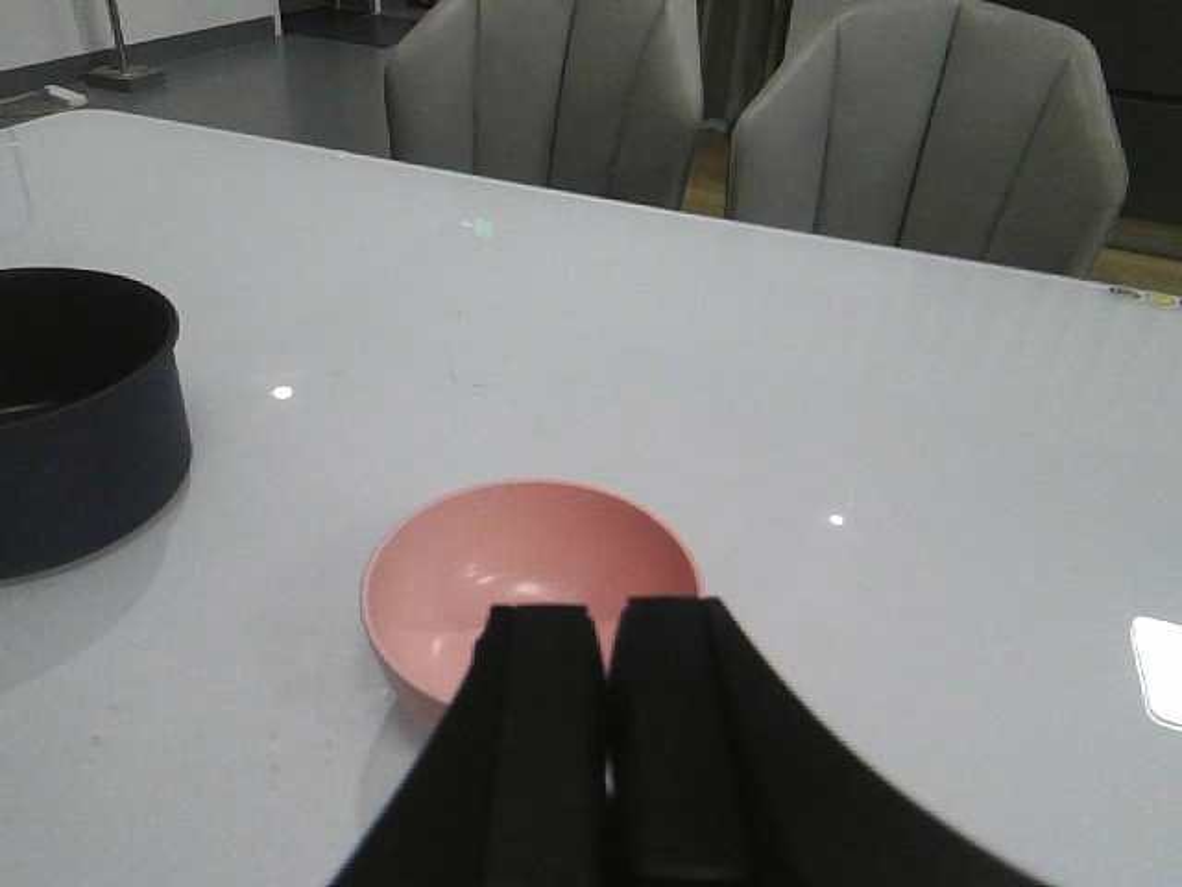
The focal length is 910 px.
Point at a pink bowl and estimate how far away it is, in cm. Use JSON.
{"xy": [510, 540], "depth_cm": 41.1}
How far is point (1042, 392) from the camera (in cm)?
64.7
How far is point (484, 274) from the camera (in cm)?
75.5
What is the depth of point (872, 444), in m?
0.574
